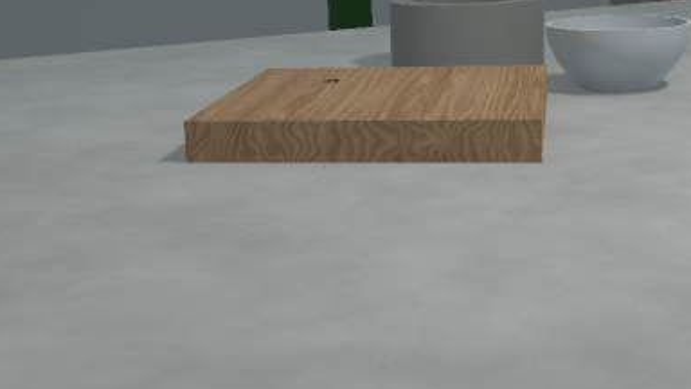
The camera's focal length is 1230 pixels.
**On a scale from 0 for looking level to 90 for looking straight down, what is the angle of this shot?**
Approx. 14°

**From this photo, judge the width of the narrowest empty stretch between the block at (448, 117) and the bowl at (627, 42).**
Approx. 1.9 centimetres

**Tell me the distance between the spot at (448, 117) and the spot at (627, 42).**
Approx. 19.2 centimetres

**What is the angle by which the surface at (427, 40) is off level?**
Approx. 90°

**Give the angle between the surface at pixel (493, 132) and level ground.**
Approx. 90°

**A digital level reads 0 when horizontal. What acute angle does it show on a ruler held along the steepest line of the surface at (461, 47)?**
Approx. 90°

